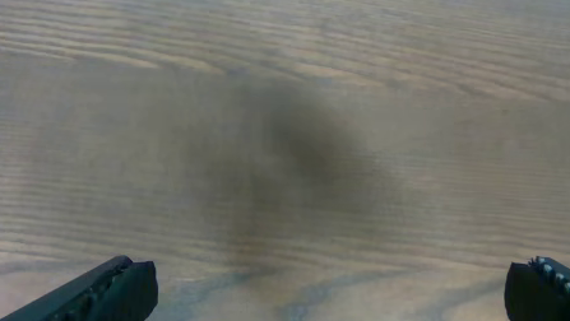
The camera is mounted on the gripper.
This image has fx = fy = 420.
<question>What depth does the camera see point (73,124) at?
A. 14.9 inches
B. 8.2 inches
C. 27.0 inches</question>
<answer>A.</answer>
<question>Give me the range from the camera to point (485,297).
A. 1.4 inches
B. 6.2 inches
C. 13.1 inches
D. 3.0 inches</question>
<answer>C.</answer>
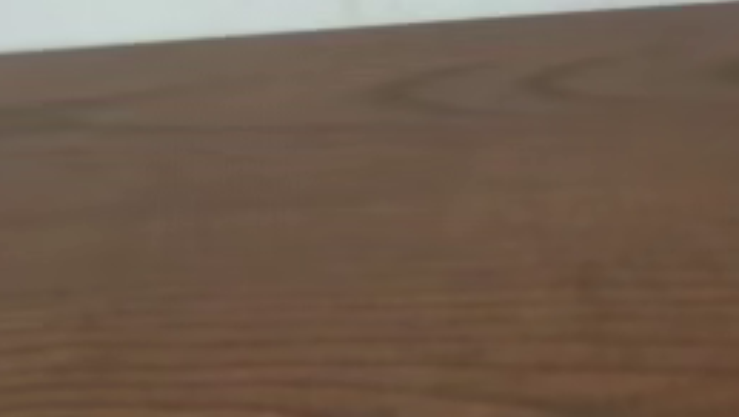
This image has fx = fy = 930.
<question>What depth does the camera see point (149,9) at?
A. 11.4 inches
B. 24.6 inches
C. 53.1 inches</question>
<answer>B.</answer>
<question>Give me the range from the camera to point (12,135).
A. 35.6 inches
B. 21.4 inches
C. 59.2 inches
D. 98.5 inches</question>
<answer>B.</answer>
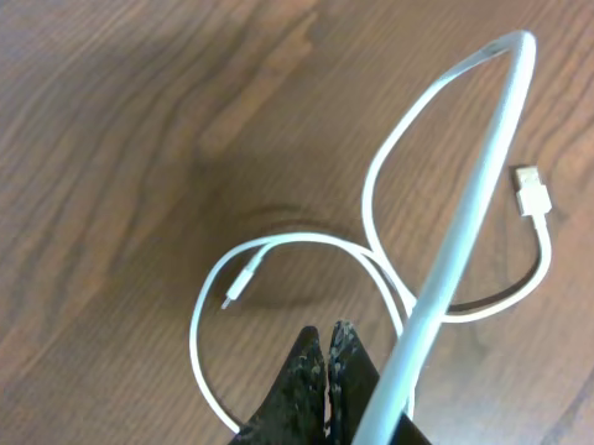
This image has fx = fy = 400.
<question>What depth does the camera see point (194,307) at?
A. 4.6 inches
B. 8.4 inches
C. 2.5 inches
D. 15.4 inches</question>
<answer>B.</answer>
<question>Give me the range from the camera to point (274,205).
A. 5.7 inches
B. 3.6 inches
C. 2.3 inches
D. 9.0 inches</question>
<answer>D.</answer>
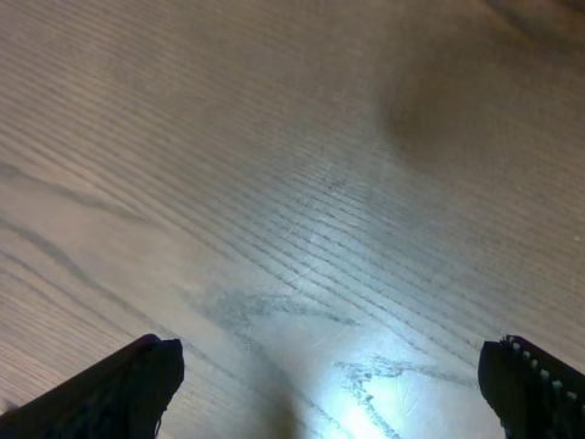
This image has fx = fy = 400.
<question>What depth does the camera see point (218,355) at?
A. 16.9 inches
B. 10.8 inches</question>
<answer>B.</answer>
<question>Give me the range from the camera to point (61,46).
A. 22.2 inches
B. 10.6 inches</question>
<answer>B.</answer>
